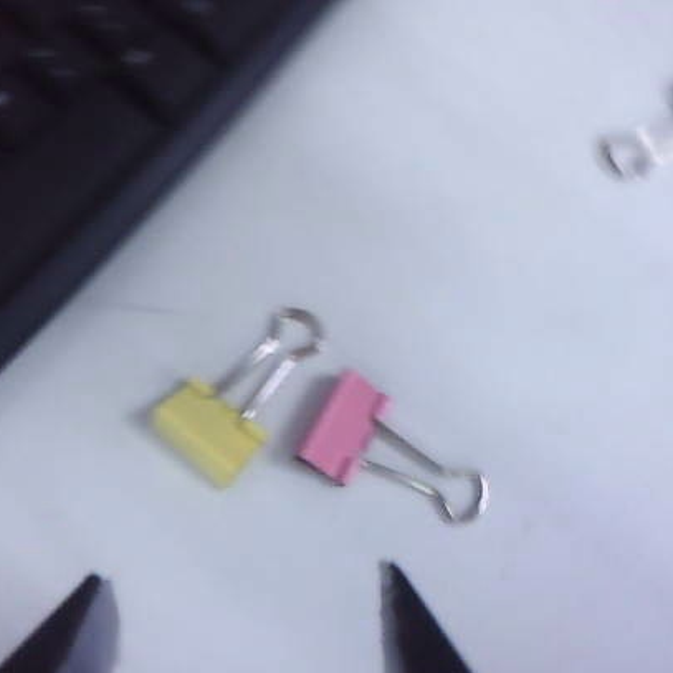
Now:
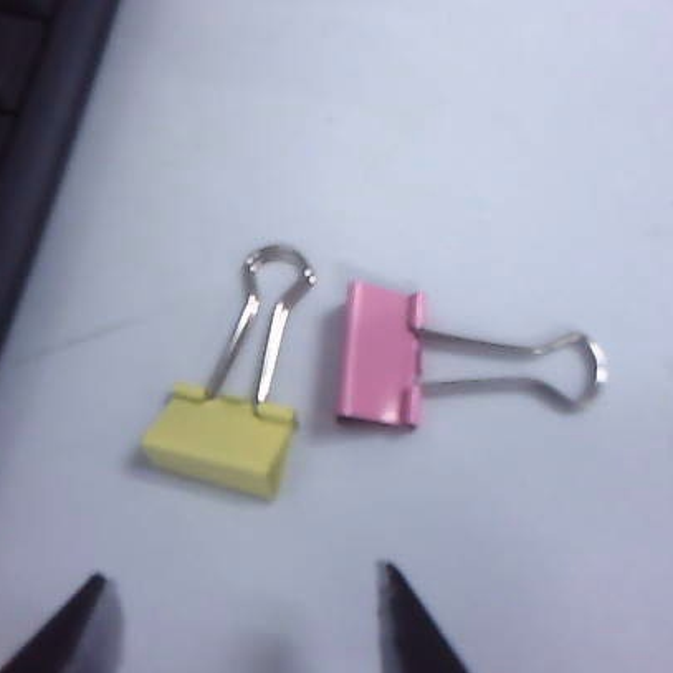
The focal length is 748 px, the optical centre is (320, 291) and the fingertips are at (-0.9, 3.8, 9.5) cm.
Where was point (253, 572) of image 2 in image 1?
[188, 534]
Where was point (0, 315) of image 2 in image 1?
[89, 266]
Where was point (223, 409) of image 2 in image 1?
[218, 411]
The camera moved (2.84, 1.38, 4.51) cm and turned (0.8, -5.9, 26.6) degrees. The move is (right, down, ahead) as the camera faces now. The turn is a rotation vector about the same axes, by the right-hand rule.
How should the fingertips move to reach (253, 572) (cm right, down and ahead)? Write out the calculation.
Same point in image 1: (188, 534)
Lens distortion: small
Without the rotation = (188, 534) rotated by (-0.8, 5.9, -26.6) degrees = (388, 560)
Disparity in x = 388 - 253 = 135 px
Pixels from centre = 388 - 320 = 68 px
Depth = (focal length * move right - pixels from centre * move ahead) / disparity = (748 * 2.84 - 68 * 4.51) / 135 = (2124.32 - 306.68) / 135 = 1817.64 / 135 = 13.5 cm
Right of the camera = (x - centre x) * depth / focal length = (253 - 320) * 13.5 / 748 = -1.2 cm
Down from the camera = (y - centre y) * depth / focal length = (572 - 291) * 13.5 / 748 = 5.1 cm
From the fingertips = (right, down, depth) - fingertips = (-1.2, 5.1, 13.5) - (-0.9, 3.8, 9.5) = (-0.3, 1.3, 4.0) cm
Would closing now pinch that exact spot? no
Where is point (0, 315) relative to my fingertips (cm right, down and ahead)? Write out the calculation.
Same point in image 1: (89, 266)
Lens distortion: small
Without the rotation = (89, 266) rotated by (-0.8, 5.9, -26.6) degrees = (183, 363)
Disparity in x = 183 - 0 = 183 px
Pixels from centre = 183 - 320 = -137 px
Depth = (focal length * move right - pixels from centre * move ahead) / disparity = (748 * 2.84 - (-137) * 4.51) / 183 = (2124.32 - (-617.87)) / 183 = 2742.19 / 183 = 15.0 cm
Right of the camera = (x - centre x) * depth / focal length = (0 - 320) * 15.0 / 748 = -6.4 cm
Down from the camera = (y - centre y) * depth / focal length = (315 - 291) * 15.0 / 748 = 0.5 cm
From the fingertips = (right, down, depth) - fingertips = (-6.4, 0.5, 15.0) - (-0.9, 3.8, 9.5) = (-5.5, -3.3, 5.5) cm
Would closing now pinch that exact spot? no
